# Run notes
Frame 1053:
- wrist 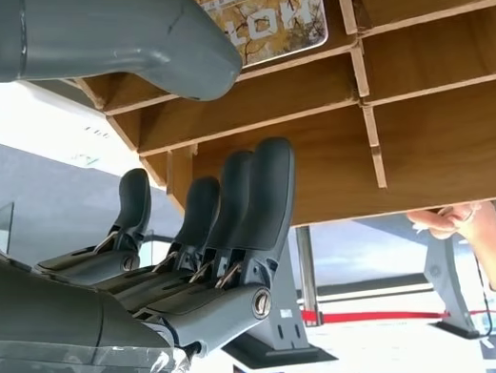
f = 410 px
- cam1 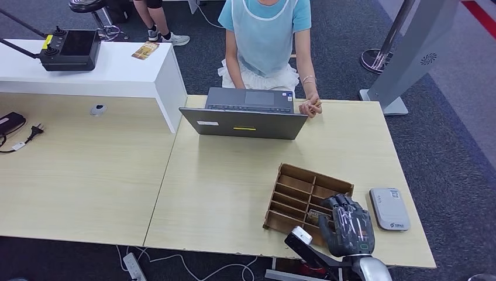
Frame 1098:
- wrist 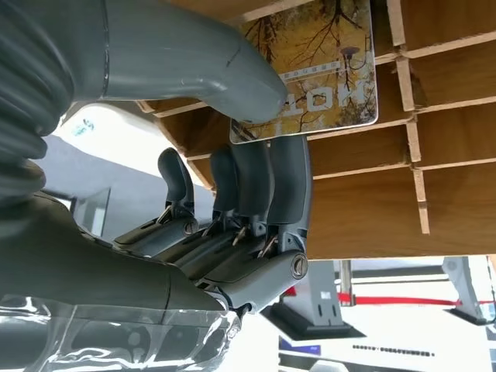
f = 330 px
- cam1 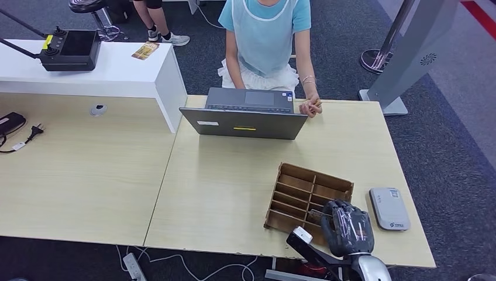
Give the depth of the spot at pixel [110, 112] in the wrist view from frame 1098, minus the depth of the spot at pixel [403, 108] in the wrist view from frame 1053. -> 2.1 in
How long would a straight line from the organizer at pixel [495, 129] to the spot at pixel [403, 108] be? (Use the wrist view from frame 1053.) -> Roughly 1.7 in
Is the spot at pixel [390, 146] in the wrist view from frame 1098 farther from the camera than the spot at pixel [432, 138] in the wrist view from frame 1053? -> No
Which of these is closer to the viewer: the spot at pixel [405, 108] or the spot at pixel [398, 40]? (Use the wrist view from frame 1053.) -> The spot at pixel [398, 40]
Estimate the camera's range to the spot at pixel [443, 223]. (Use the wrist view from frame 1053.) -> Roughly 17.8 in
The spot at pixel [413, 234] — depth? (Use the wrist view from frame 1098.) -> Roughly 7.1 in
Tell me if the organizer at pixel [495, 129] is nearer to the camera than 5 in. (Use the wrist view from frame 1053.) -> No
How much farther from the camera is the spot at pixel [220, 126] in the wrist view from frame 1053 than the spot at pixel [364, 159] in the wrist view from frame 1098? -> 1.1 in
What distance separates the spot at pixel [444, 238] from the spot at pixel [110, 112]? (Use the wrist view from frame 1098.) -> Roughly 9.9 in
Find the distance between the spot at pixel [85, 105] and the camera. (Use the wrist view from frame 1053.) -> Roughly 12.1 in
